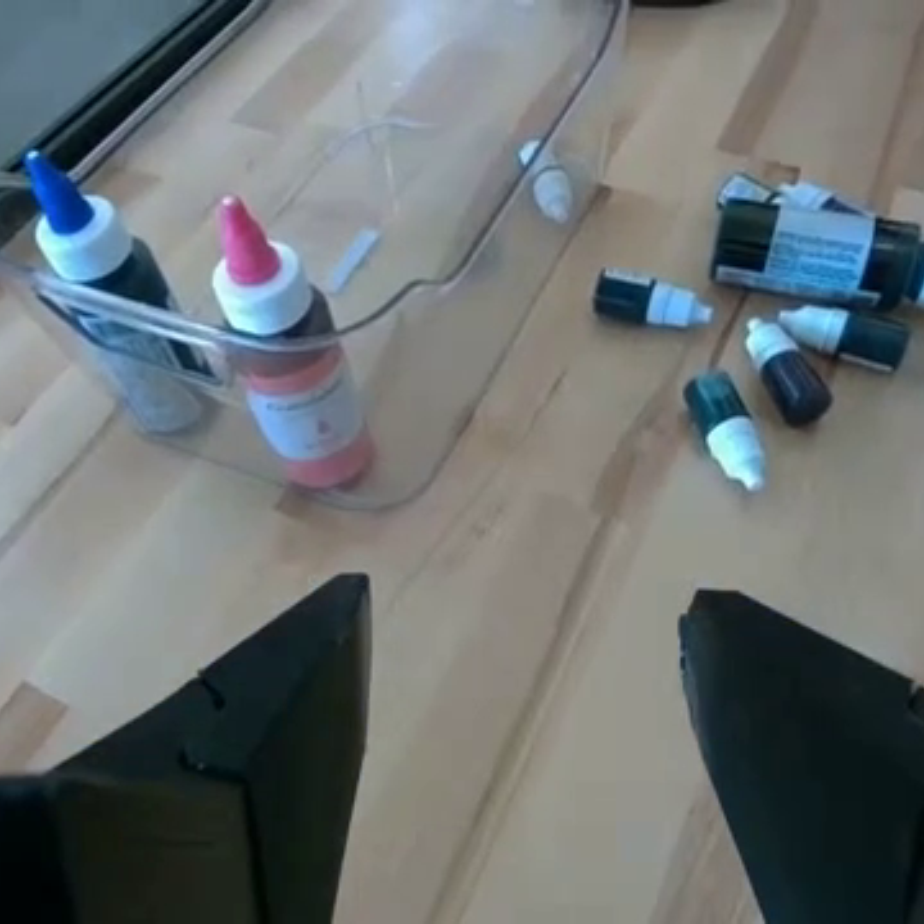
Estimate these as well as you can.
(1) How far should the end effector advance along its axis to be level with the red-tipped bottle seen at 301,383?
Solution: Approximately 0.165 meters
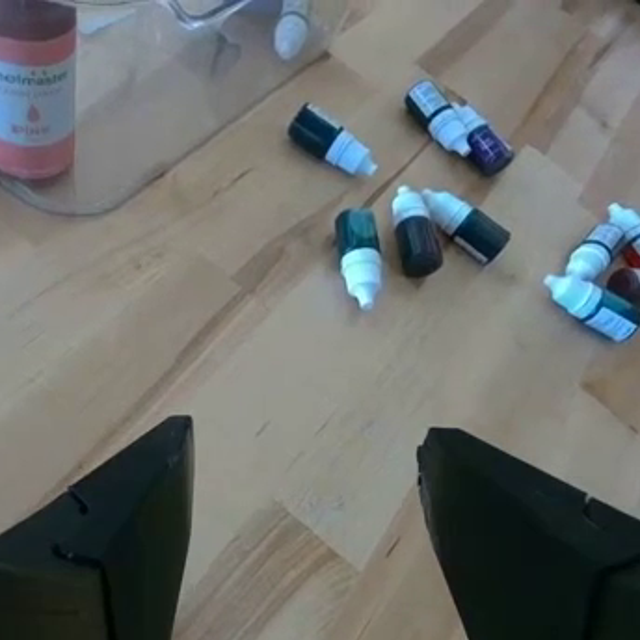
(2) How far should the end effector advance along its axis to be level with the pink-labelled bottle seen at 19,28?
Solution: Approximately 0.120 meters
